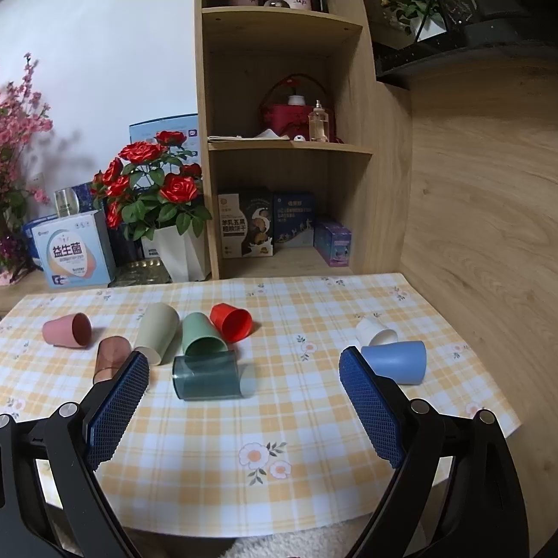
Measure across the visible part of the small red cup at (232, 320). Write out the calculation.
Actual size ≈ 8.0 cm
Edges: (220, 303), (244, 337)
Size in the image = √((244 − 220)² + (337 − 303)²) = 42 px
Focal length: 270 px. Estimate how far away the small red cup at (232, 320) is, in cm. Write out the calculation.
Depth = focal length × actual size / size in the image = 270 × 8.0 / 42 = 51.4 cm
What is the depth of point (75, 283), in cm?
78.5
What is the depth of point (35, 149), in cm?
79.5
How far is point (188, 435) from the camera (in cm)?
31.5
